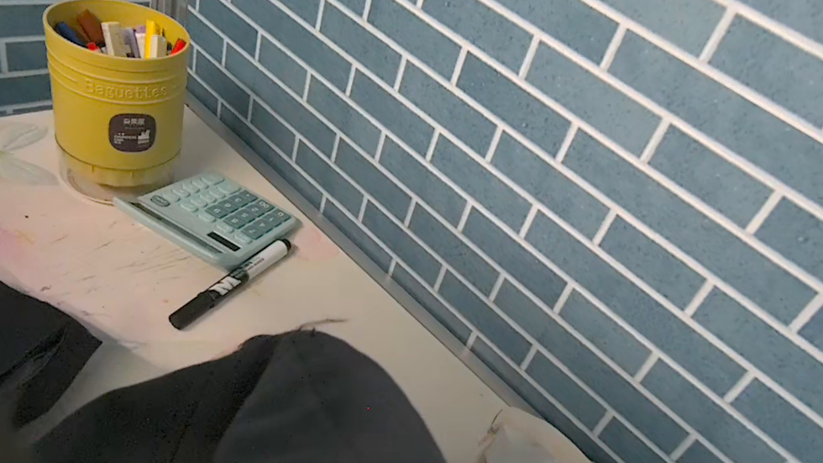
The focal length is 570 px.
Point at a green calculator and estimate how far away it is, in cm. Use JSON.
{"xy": [219, 220], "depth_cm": 59.5}
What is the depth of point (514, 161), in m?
0.53
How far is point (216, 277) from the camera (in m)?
0.56
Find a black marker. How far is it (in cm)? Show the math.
Position in the image: (275, 251)
Opposite edges: (172, 325), (288, 241)
Apparent span = sqrt((288 - 172)^2 + (325 - 241)^2) = 143 px
Physical span: about 14.3 cm
Distance = focal length * physical span / apparent span = 570 * 14.3 / 143 = 57.0 cm
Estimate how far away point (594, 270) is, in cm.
51.1
